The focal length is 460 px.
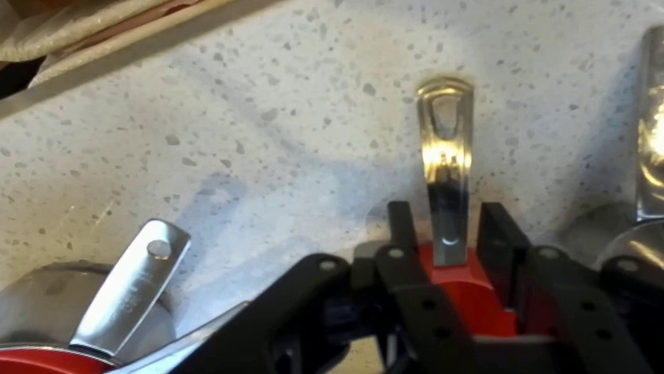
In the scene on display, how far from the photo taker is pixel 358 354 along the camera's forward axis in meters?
0.258

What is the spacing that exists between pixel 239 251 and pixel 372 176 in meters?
0.070

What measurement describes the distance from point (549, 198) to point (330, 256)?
11.9 centimetres

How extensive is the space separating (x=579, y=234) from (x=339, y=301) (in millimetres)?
129

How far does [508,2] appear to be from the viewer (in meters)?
0.145

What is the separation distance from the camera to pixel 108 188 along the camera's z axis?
0.615 ft

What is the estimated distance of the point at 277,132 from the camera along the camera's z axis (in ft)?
0.567

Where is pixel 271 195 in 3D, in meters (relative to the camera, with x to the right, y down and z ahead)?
(-0.025, 0.004, 0.191)

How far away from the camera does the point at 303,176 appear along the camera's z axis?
185mm

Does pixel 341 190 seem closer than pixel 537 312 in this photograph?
No

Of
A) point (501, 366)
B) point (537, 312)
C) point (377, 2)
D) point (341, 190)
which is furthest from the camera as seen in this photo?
point (341, 190)

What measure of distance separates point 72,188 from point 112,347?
6.3 cm

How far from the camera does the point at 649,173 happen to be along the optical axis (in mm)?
162

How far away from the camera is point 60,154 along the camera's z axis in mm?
178

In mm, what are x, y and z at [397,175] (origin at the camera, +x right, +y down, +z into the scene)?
(27, -5, 186)

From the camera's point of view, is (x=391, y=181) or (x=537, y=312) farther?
(x=391, y=181)

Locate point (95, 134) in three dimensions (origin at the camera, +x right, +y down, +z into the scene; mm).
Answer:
(-85, -19, 173)

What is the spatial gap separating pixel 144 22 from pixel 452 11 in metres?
0.290

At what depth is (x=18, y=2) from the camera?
0.341 metres

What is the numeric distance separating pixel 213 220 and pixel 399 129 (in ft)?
0.285

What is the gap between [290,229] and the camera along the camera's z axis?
202mm

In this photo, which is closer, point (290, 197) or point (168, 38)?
point (168, 38)

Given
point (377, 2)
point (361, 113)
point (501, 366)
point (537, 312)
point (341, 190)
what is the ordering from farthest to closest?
point (341, 190)
point (361, 113)
point (377, 2)
point (537, 312)
point (501, 366)
